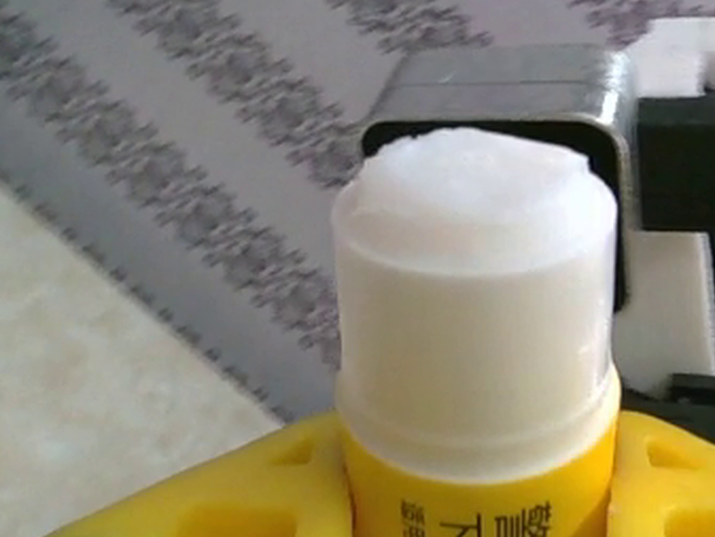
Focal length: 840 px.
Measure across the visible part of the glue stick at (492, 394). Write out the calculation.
True span ~ 2.5 cm
Edge pixels: (336, 397), (618, 393)
Span in the image = sqrt((618 - 336)**2 + (397 - 393)**2) = 282 px
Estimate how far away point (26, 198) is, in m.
0.80
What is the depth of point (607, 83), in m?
0.13
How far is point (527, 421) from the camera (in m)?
0.07
